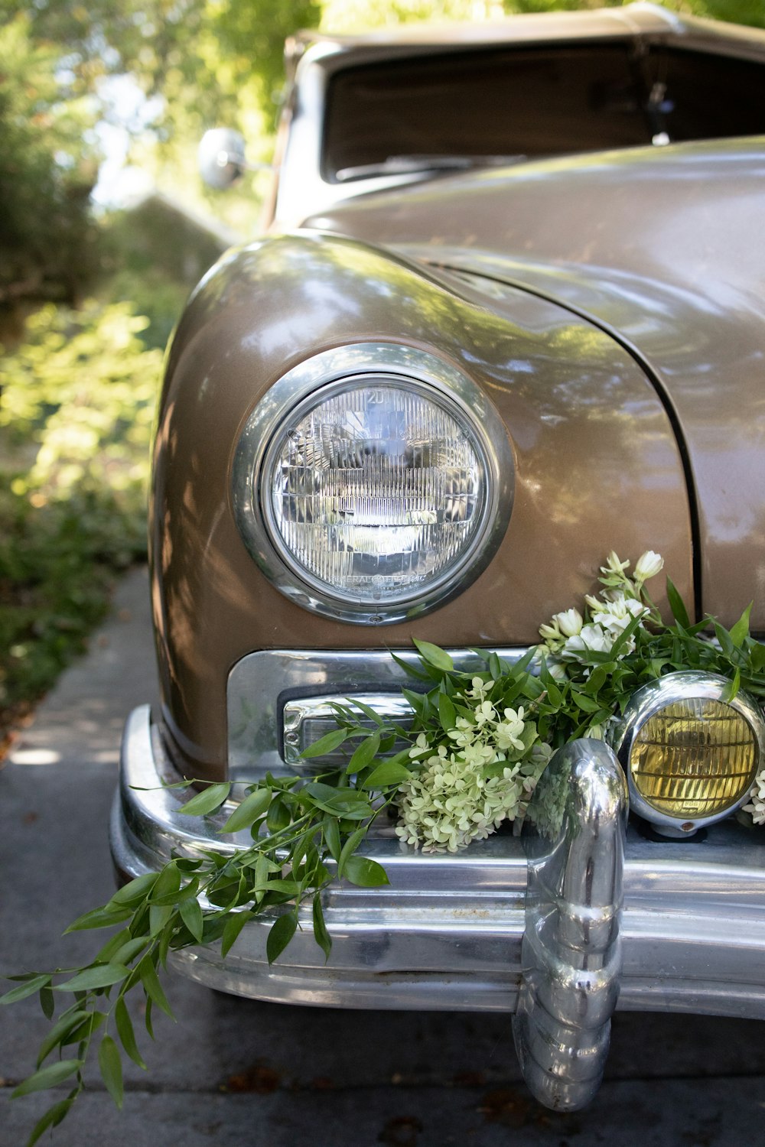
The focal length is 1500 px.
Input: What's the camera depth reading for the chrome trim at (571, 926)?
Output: I'd estimate 0.947 m.
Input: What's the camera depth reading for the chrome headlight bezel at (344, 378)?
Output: Close to 1.020 m.
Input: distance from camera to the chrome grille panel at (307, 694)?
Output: About 1.061 m.
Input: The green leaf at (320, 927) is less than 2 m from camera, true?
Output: Yes
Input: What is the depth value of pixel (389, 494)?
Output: The depth is 1.021 m.
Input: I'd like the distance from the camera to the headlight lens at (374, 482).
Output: Roughly 1.019 m from the viewpoint.
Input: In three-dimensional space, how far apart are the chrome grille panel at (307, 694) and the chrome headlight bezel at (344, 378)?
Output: Looks like 0.225 m.
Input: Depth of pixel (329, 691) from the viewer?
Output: Somewhere near 1.059 m.
